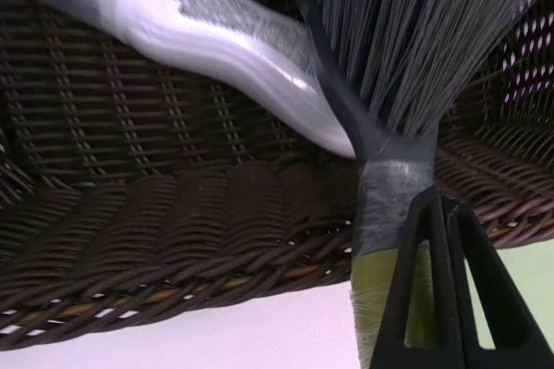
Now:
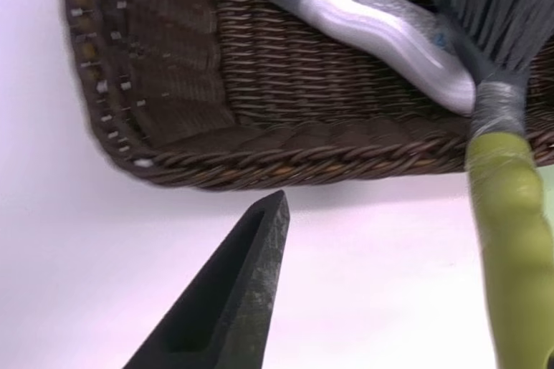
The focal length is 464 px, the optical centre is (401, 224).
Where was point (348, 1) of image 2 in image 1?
[172, 14]
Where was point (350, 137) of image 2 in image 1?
[188, 227]
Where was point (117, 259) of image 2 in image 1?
out of view
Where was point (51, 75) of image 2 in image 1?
out of view
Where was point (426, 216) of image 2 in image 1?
hidden
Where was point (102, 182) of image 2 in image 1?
out of view
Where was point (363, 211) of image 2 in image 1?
hidden
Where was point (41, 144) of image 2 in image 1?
out of view
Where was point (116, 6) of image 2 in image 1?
out of view
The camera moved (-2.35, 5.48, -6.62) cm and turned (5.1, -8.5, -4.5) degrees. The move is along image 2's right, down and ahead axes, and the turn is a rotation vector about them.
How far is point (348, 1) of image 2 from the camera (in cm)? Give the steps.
In image 1: (172, 14)
Lens distortion: small
Corrected for the turn = (172, 14) rotated by (-5.1, 8.5, 4.5) degrees = (272, 59)
Shift in x = 272 - 348 = -76 px
Pixels from centre = 272 - 401 = -129 px
Depth = (focal length · move right - pixels from centre · move ahead) / shift = (464 · (-2.35) - (-129) · (-6.62)) / (-76) = (-1090.4 - 853.98) / (-76) = -1944.38 / (-76) = 25.6 cm
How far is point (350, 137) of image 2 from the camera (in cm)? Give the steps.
In image 1: (188, 227)
Lens distortion: small
Corrected for the turn = (188, 227) rotated by (-5.1, 8.5, 4.5) degrees = (265, 254)
Shift in y = 254 - 137 = 117 px
Pixels from centre = 254 - 224 = 30 px
Depth = (focal length · move down - pixels from centre · move ahead) / shift = (464 · 5.48 - 30 · (-6.62)) / 117 = (2542.72 - (-198.6)) / 117 = 2741.32 / 117 = 23.4 cm
